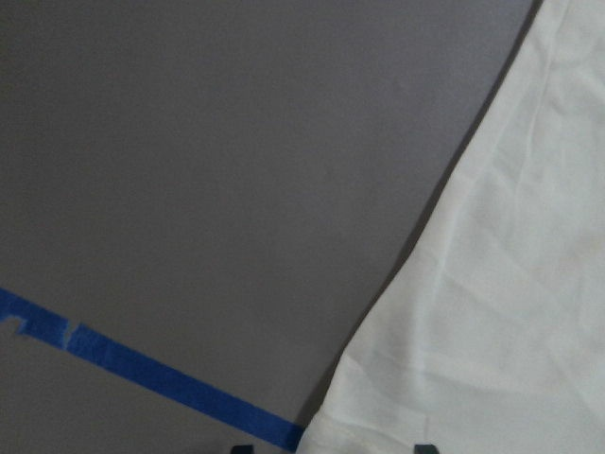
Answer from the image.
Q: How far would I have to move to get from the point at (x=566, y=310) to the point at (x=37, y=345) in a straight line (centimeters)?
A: Approx. 20.2cm.
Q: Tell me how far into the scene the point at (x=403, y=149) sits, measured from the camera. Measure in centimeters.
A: Approx. 16.6cm.
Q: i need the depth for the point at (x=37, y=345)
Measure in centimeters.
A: Approx. 14.6cm.
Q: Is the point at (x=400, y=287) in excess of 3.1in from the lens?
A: Yep.
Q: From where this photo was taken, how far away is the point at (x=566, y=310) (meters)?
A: Approx. 0.183m.
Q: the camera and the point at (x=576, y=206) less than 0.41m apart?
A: Yep.
